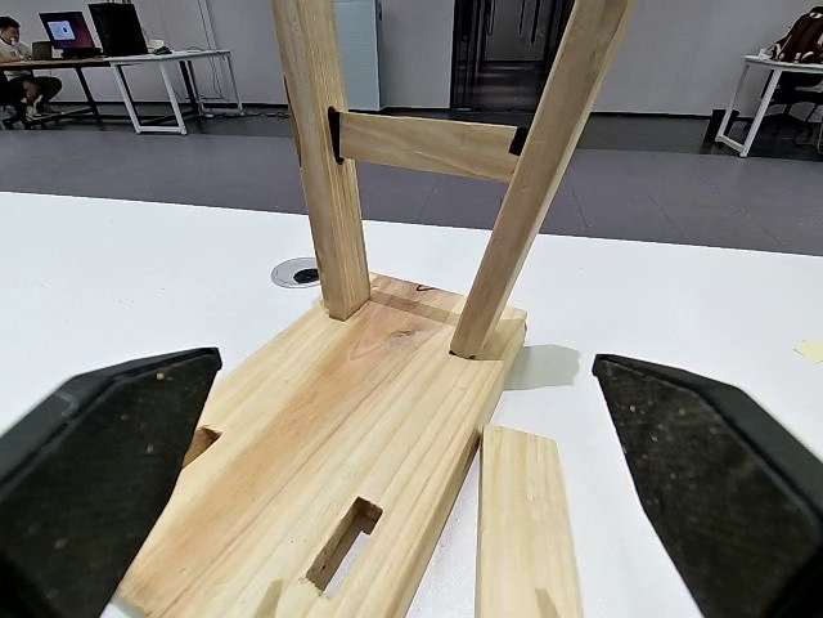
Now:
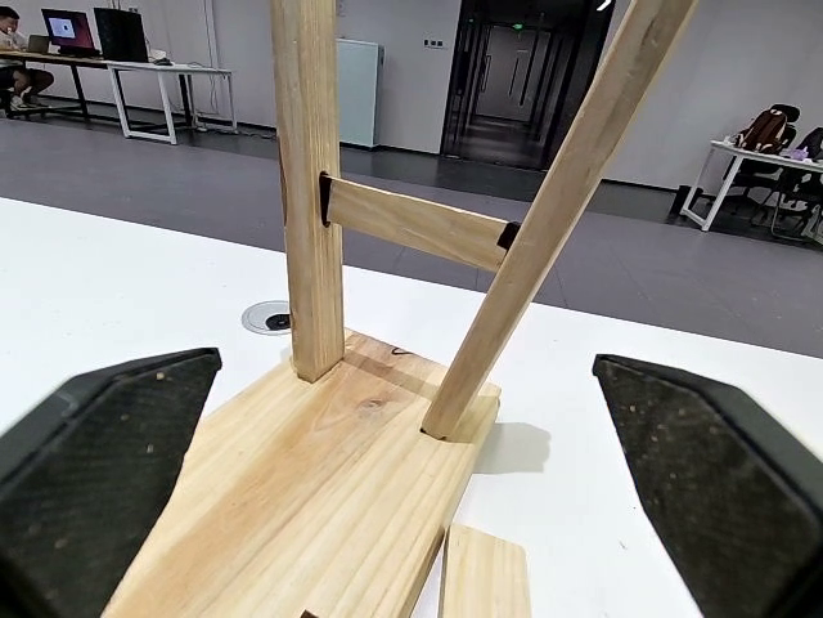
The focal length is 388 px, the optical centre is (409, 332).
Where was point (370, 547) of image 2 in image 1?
[412, 447]
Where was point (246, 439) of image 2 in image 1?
[289, 370]
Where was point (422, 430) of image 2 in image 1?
[451, 352]
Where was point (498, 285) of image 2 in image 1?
[512, 192]
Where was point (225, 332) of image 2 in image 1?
[258, 289]
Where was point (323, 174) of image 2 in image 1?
[331, 109]
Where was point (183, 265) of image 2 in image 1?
[211, 235]
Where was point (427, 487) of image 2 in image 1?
[460, 397]
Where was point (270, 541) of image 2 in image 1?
[321, 446]
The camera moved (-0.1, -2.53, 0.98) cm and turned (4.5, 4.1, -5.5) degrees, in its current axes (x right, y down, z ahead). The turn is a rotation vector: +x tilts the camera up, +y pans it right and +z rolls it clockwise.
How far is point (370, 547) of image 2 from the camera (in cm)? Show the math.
Same point in image 1: (412, 447)
Lens distortion: small
Corrected for the turn = (412, 447) rotated by (-4.5, -4.1, 5.5) degrees = (371, 480)
Parallax in y = 480 − 547 = -67 px
Pixels from centre = 480 − 332 = 148 px
Depth = (focal length × move down − pixels from centre × move ahead) / parallax = (388 × (-2.53) − 148 × 0.98) / (-67) = (-981.64 − 145.04) / (-67) = -1126.68 / (-67) = 16.8 cm
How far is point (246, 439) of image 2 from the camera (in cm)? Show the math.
Same point in image 1: (289, 370)
Lens distortion: small
Corrected for the turn = (289, 370) rotated by (-4.5, -4.1, 5.5) degrees = (252, 389)
Parallax in y = 389 − 439 = -50 px
Pixels from centre = 389 − 332 = 57 px
Depth = (focal length × move down − pixels from centre × move ahead) / parallax = (388 × (-2.53) − 57 × 0.98) / (-50) = (-981.64 − 55.86) / (-50) = -1037.5 / (-50) = 20.8 cm
